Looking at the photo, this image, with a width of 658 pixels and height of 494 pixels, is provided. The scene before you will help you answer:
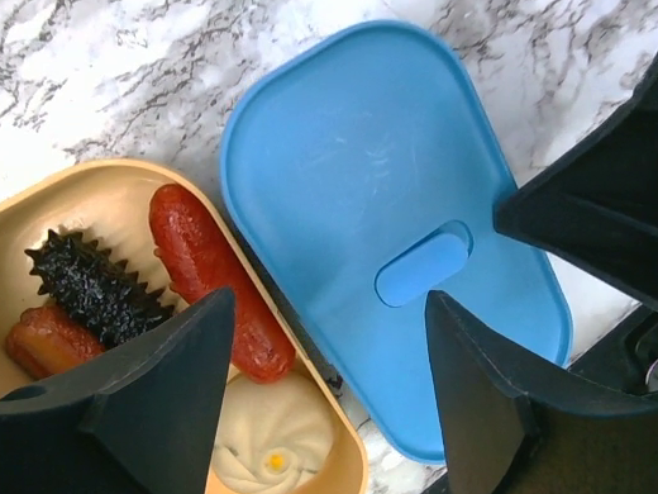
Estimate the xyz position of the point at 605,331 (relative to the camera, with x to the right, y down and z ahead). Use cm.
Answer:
(17.0, 5.2, 29.7)

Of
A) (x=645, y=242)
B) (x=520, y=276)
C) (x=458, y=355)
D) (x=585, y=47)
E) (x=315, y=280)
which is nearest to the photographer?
(x=458, y=355)

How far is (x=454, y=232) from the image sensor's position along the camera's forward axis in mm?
201

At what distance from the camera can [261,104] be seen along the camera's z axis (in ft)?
0.565

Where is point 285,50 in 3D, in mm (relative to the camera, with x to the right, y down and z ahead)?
(-19, -87, 218)

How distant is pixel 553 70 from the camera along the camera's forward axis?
252 millimetres

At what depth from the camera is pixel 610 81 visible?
262 mm

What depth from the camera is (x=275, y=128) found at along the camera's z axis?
175 millimetres

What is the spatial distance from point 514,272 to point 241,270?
4.59 inches

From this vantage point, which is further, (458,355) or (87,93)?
(87,93)

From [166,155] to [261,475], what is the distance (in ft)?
0.467

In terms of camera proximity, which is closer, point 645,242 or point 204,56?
point 645,242

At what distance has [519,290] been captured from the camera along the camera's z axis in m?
0.215

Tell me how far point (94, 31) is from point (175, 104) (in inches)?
1.59

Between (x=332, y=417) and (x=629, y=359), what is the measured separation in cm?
20.3

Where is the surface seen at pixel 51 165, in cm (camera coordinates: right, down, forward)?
(-11.3, -3.3, 20.6)

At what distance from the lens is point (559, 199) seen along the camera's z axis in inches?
6.84

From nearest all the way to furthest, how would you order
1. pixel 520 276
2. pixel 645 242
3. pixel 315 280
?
1. pixel 645 242
2. pixel 315 280
3. pixel 520 276

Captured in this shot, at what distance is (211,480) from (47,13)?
0.218 metres

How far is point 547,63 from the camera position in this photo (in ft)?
0.821

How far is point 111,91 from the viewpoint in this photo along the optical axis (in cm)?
20.5

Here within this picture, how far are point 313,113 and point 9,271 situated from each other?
0.136 m

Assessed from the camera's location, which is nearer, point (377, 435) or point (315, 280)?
point (315, 280)
